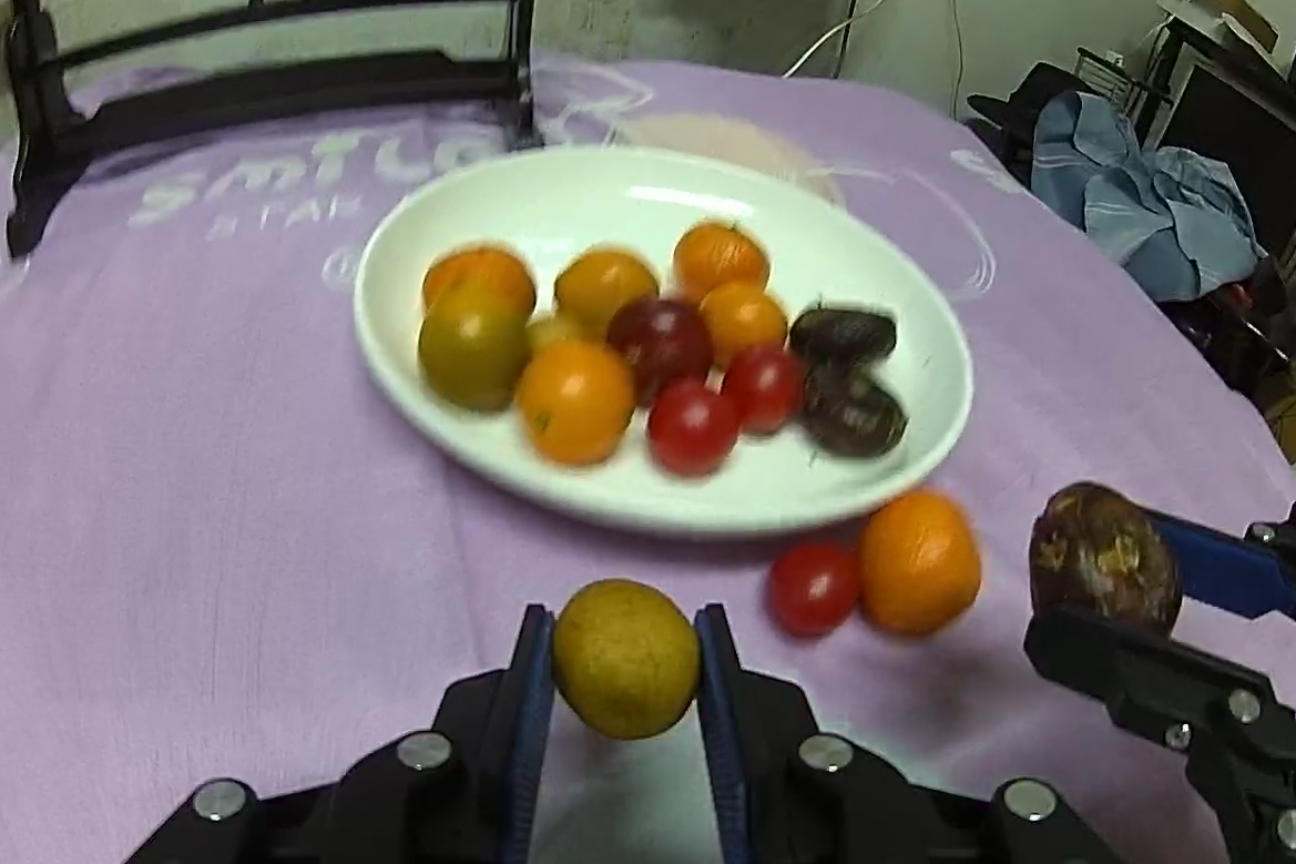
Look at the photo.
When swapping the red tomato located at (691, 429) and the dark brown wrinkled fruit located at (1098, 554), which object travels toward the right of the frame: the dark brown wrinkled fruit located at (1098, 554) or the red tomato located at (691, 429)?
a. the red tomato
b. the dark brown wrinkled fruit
a
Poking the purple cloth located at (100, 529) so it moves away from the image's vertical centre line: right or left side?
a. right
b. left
a
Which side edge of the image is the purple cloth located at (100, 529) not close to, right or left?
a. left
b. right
b
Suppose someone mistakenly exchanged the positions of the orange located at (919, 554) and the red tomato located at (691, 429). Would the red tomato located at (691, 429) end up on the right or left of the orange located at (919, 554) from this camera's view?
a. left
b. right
b
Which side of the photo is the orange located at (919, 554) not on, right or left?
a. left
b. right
a
